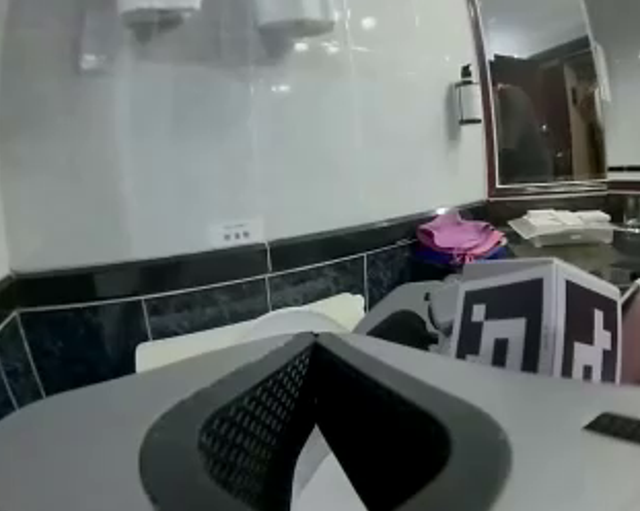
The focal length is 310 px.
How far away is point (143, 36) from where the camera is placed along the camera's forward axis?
0.398 meters

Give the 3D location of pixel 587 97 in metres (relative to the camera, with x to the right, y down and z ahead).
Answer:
(0.843, -0.437, 0.708)

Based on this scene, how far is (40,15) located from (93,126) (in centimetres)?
23.1

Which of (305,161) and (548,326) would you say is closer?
(548,326)

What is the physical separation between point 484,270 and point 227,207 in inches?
18.83

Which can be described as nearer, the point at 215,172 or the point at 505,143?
the point at 215,172

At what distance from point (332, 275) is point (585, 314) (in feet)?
1.904

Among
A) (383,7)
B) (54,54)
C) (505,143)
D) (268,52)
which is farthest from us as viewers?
(505,143)

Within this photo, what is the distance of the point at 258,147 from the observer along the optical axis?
544 millimetres

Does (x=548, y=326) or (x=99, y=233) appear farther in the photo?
(x=99, y=233)

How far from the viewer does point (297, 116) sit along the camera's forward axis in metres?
0.563

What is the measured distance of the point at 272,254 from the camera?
608 mm

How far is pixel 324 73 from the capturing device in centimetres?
56.4

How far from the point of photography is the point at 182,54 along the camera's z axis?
437 millimetres

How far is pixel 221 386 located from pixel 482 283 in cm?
12.6

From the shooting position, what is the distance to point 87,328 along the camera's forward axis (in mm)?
483

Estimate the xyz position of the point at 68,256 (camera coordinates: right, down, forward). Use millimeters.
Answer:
(-416, 22, 443)

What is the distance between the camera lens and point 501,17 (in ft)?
2.405

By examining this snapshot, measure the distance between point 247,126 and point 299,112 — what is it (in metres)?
0.110

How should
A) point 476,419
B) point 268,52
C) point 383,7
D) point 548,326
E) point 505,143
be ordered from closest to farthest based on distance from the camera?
1. point 476,419
2. point 548,326
3. point 268,52
4. point 383,7
5. point 505,143

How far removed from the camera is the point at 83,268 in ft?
1.504

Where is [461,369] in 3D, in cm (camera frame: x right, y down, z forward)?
(4.1, 3.5, 8.9)

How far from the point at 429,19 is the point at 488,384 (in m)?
0.910
